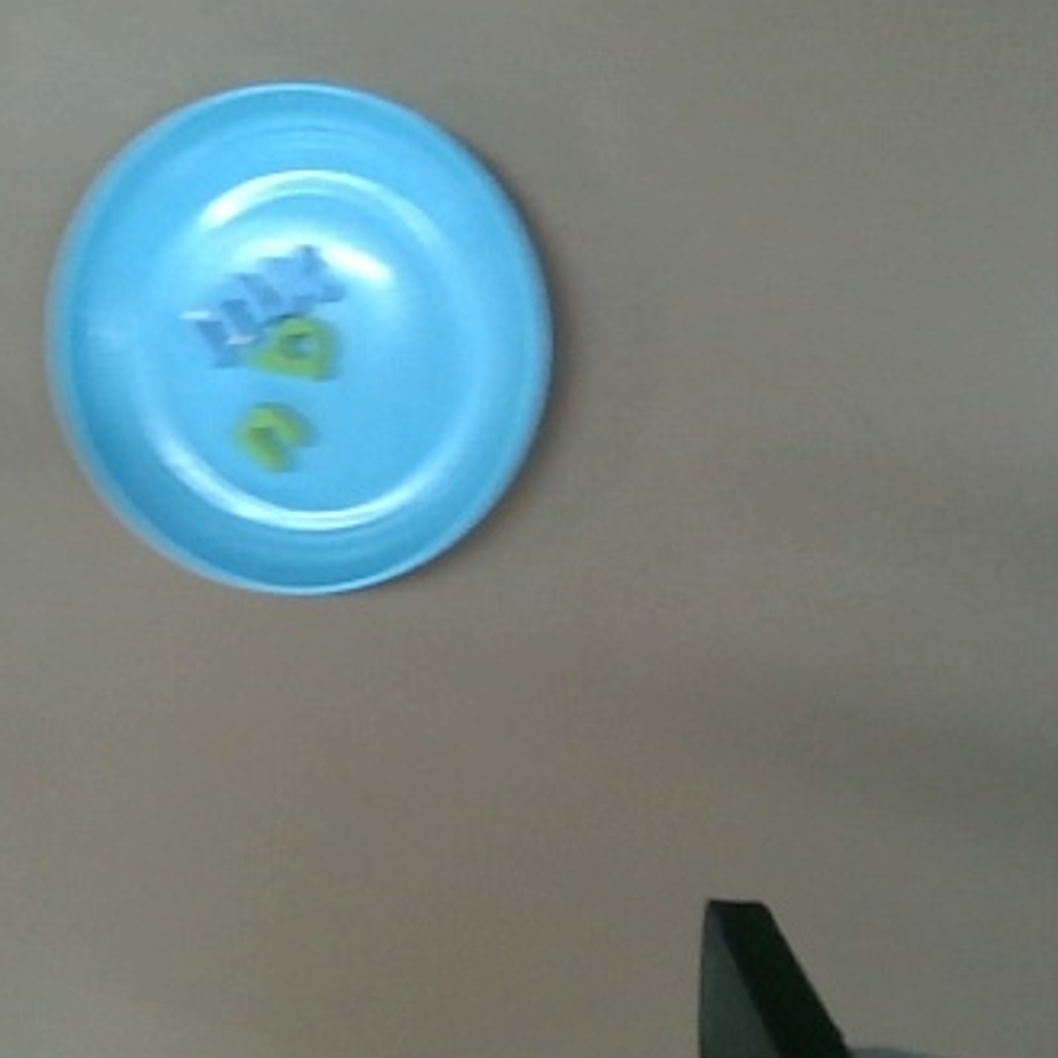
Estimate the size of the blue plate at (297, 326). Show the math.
Physical size ≈ 19.8 cm
Edges: (297, 85), (297, 593)
Size in the image = 593 - 85 = 508 px
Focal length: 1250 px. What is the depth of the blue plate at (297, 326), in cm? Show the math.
Depth = focal length * physical size / size in the image = 1250 * 19.8 / 508 = 48.7 cm
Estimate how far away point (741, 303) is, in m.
0.476
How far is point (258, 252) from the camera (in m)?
0.503
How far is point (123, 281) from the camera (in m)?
0.509
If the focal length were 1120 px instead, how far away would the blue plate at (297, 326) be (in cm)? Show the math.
Depth = focal length * physical size / size in the image = 1120 * 19.8 / 508 = 43.7 cm
